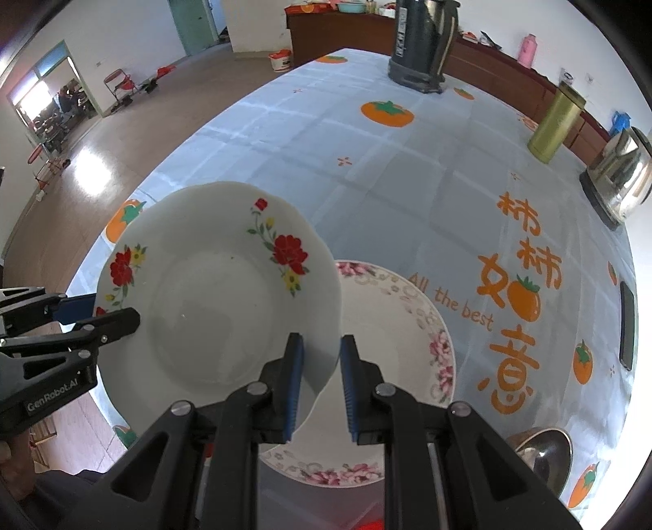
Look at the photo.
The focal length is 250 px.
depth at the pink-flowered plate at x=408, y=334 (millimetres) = 183
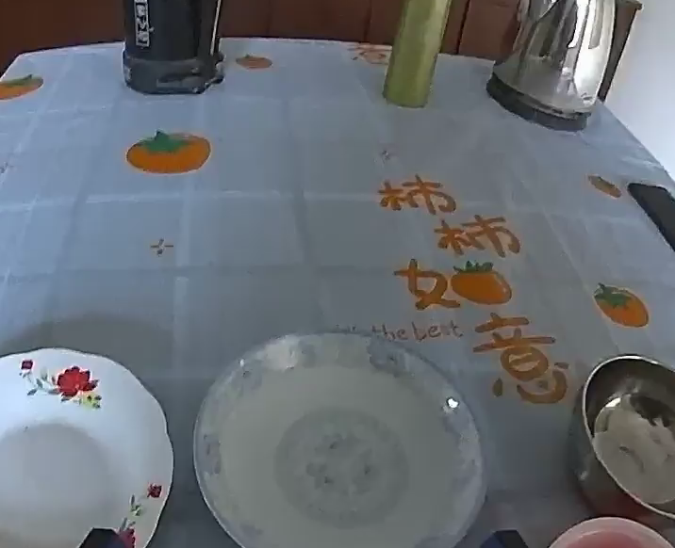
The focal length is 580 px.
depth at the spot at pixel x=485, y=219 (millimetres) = 576
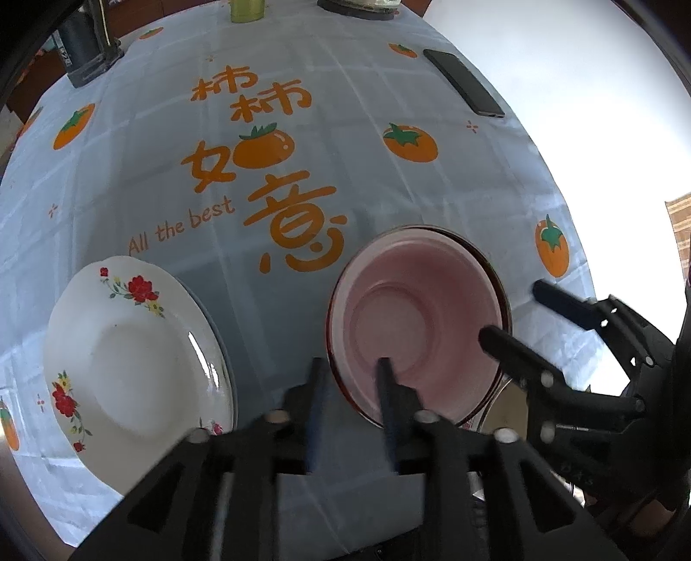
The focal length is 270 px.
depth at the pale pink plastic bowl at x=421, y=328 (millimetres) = 192
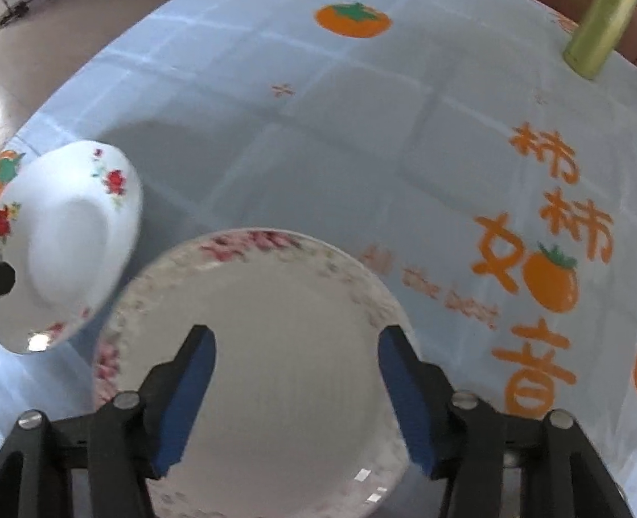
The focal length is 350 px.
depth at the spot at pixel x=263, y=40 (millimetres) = 322
